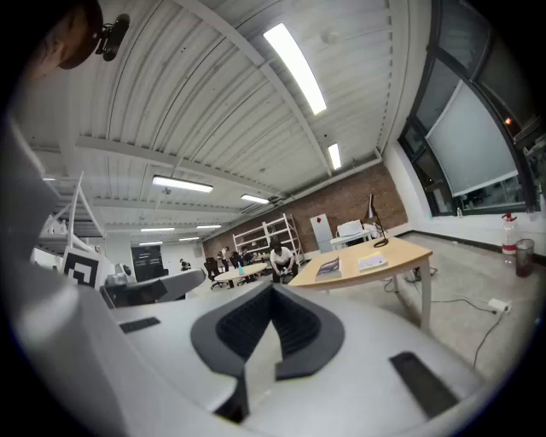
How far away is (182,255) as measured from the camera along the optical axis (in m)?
5.511

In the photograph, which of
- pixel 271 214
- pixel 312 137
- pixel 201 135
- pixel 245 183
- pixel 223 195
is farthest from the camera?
pixel 271 214

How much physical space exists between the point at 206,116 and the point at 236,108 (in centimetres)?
41.8

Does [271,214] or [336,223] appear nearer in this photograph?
[336,223]

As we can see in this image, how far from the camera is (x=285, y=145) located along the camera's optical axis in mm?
2436

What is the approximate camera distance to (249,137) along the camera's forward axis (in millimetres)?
1999

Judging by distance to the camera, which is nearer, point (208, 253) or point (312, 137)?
point (312, 137)

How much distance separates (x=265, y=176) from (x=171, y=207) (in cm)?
292.3

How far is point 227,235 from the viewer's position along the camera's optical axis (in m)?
5.925

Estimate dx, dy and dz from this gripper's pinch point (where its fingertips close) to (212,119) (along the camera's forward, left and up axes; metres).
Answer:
(1.335, 0.816, 1.420)

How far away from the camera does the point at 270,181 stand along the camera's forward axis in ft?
12.648

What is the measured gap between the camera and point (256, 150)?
2.372 m

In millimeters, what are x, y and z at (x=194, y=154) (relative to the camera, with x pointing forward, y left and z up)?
(1933, 1352, 1092)

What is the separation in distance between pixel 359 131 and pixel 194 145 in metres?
3.462

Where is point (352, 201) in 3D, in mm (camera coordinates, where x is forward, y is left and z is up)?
(3922, -2739, 544)

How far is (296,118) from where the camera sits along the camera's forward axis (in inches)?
70.43

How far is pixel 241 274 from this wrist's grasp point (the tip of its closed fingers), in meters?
1.991

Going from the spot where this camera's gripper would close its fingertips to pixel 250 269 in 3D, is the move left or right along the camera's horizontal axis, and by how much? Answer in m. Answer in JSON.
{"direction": "left", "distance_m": 0.376}

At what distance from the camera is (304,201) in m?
4.878

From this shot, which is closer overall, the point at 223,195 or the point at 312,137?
the point at 312,137

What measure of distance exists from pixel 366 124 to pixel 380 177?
6.923 feet

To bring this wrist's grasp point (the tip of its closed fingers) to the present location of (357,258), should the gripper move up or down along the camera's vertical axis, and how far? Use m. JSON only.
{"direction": "down", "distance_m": 0.304}

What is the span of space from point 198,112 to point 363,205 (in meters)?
4.791

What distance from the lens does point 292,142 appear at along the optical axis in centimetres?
236.9

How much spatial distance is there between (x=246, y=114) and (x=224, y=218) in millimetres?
4703

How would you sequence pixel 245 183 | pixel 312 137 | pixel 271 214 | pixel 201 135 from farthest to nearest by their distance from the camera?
pixel 271 214, pixel 245 183, pixel 312 137, pixel 201 135

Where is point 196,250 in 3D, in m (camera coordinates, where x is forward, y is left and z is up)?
(6.052, 3.935, -1.751)
